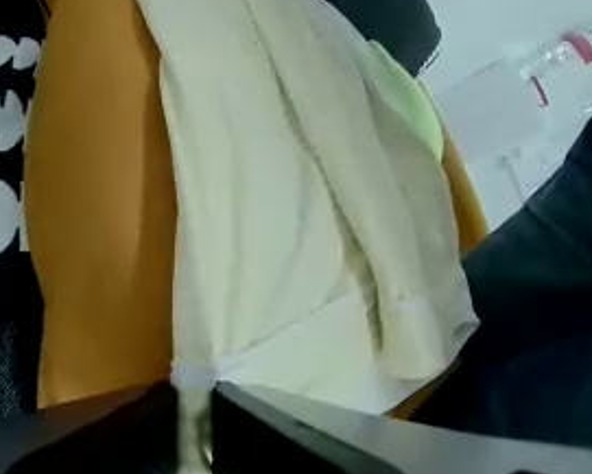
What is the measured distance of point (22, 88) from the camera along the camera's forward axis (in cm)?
15.9

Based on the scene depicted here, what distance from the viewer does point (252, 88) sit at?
0.547 ft

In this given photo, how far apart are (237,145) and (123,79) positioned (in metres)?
0.064

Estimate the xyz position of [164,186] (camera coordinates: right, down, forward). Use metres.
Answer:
(-0.055, -0.022, 0.132)

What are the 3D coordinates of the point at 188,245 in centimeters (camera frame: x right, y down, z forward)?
(-4.2, 0.4, 12.6)

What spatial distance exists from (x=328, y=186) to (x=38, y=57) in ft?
0.742

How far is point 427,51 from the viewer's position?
0.784 m

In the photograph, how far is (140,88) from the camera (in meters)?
0.134

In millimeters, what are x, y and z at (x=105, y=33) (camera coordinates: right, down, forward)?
(-91, -106, 132)

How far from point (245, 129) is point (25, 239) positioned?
0.456 feet

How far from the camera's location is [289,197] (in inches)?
6.59

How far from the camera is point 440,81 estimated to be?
109.0 cm

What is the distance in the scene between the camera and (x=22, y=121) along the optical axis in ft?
0.509

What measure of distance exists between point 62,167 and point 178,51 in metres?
0.080

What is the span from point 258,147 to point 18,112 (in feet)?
0.527

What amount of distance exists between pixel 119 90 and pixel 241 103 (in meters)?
0.061

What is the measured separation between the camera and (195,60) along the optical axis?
0.145m

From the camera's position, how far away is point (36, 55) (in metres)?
0.171
